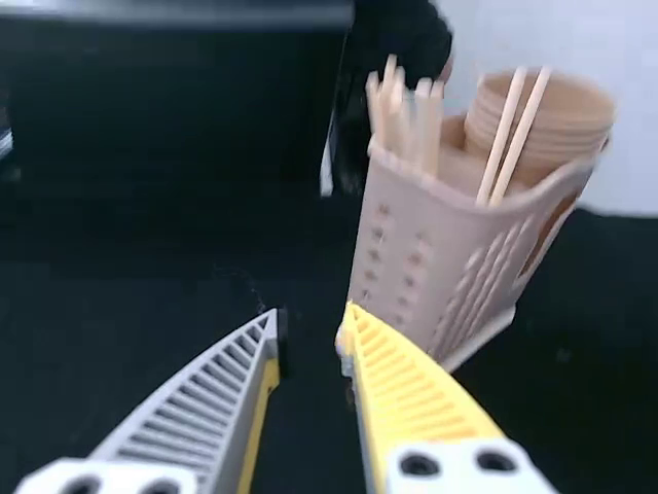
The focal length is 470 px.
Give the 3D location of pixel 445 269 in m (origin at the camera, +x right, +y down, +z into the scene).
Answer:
(0.058, 0.012, 0.211)

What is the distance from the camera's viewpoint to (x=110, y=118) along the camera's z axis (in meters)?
0.441

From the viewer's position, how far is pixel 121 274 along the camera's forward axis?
13.65 inches

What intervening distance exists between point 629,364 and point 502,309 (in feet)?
0.338

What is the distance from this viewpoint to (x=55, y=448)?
0.248 meters

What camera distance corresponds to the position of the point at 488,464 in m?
0.077

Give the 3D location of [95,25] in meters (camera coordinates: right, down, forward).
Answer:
(-0.181, -0.176, 0.382)

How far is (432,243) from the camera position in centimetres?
20.6

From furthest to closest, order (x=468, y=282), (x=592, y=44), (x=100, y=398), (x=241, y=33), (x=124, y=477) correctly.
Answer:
(x=592, y=44) → (x=241, y=33) → (x=100, y=398) → (x=468, y=282) → (x=124, y=477)

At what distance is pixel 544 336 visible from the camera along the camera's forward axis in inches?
13.64

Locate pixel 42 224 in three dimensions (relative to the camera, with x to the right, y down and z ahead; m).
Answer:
(-0.222, -0.013, 0.381)

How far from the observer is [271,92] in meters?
0.455

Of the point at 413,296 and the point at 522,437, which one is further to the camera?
the point at 522,437

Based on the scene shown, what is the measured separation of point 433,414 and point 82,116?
44.6cm

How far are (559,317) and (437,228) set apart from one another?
223 mm

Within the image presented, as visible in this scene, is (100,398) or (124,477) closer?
(124,477)

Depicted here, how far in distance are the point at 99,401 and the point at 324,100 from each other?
0.336m

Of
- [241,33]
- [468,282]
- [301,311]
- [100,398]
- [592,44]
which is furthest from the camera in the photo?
[592,44]

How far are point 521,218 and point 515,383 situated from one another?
5.78 inches

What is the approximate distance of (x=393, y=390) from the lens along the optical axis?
3.79 inches

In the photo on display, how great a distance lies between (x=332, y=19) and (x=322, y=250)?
0.673 ft

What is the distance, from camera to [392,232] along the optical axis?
22.4cm

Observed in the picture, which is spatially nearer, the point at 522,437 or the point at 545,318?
the point at 522,437
